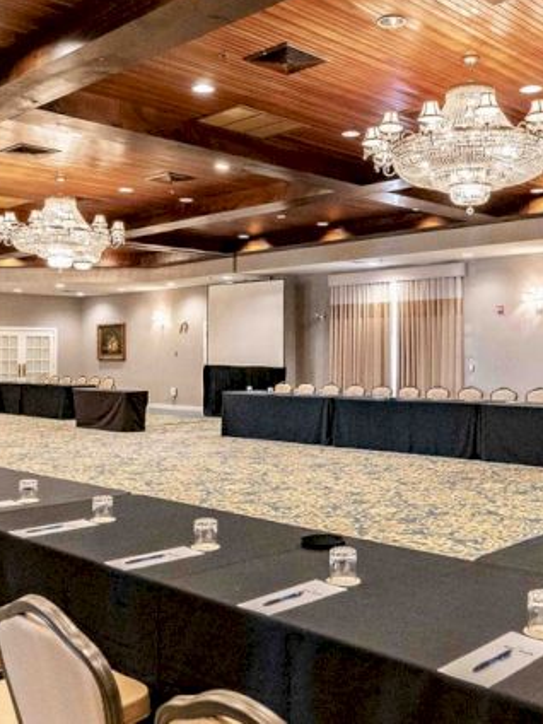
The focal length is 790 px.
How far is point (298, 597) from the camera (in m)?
2.117
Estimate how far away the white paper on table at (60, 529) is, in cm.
293.8
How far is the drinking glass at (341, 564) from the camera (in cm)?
229.7
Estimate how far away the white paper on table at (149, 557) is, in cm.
251.4
